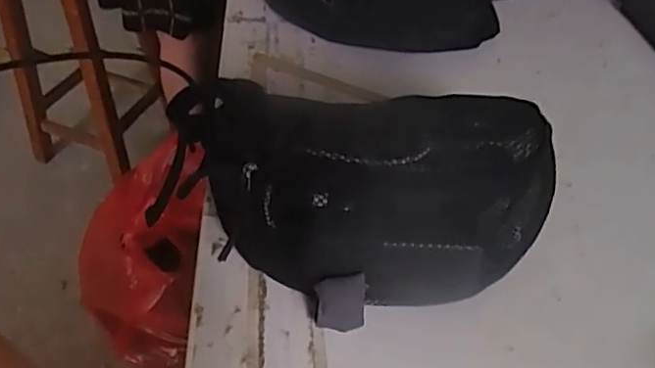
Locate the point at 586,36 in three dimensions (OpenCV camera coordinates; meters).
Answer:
(0.308, -0.175, 0.740)

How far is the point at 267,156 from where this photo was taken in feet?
1.431

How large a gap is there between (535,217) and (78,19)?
1250 millimetres

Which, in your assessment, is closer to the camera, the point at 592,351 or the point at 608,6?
the point at 592,351

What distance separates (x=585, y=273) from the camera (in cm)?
50.0

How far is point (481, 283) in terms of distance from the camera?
0.455 metres

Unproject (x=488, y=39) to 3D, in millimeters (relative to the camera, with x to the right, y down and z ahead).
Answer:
(189, -169, 731)

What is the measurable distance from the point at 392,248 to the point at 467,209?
5.8cm

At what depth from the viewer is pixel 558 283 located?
0.491 m

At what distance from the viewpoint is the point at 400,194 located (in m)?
0.416

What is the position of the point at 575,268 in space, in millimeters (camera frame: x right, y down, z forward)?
(201, 69, 504)

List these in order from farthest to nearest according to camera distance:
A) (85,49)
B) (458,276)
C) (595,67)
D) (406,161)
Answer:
(85,49) > (595,67) > (458,276) > (406,161)

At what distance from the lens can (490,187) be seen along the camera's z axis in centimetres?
43.2

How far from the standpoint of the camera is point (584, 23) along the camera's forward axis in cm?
76.3

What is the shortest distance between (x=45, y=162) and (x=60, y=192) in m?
0.098

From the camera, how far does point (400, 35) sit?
0.714 meters

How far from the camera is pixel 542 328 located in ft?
1.508

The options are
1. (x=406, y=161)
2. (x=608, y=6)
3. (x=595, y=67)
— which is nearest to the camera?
(x=406, y=161)

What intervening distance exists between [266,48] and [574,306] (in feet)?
1.508

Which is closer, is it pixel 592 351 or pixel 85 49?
pixel 592 351

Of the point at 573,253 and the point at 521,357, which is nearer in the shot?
the point at 521,357

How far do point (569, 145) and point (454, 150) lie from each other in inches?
9.52

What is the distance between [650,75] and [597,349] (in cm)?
39.3
